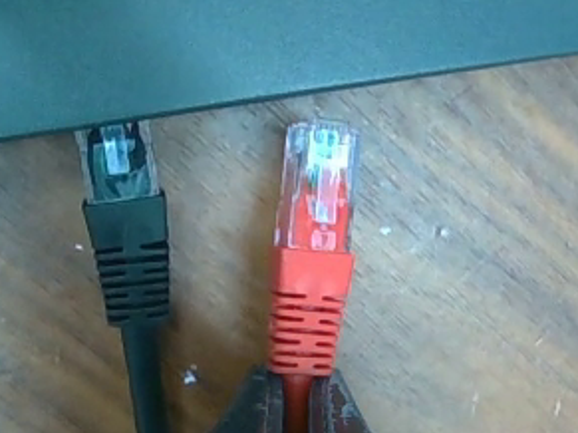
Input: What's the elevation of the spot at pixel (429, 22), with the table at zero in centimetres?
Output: Its height is 2.5 cm.
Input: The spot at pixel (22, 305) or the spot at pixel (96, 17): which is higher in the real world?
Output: It's the spot at pixel (96, 17).
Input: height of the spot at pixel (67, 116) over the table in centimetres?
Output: Its height is 2.5 cm.
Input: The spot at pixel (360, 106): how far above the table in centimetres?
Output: It's 0.0 cm up.
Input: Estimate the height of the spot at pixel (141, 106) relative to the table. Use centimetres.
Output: It's 2.5 cm up.
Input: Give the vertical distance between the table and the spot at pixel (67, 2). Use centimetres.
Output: It's 2.5 cm up.
